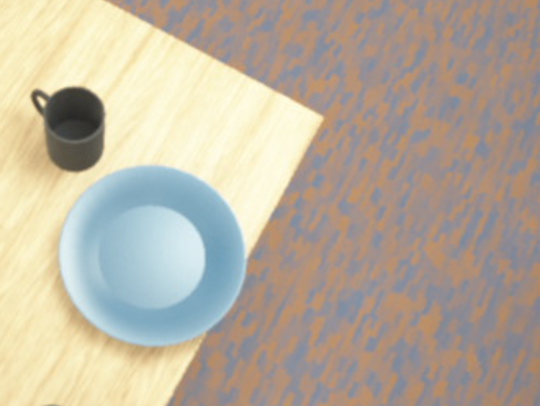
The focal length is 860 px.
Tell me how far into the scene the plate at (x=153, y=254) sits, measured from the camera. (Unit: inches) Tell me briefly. 44.8 inches.
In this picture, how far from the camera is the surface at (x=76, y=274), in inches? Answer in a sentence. The camera is 43.2 inches from the surface at (x=76, y=274).
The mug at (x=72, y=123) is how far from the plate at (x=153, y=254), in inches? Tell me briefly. Straight line: 8.6 inches.
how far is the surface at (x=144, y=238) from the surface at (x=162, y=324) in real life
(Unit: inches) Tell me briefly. Roughly 4.8 inches in a straight line.
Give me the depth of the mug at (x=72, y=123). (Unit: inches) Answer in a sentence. The mug at (x=72, y=123) sits about 46.4 inches away.
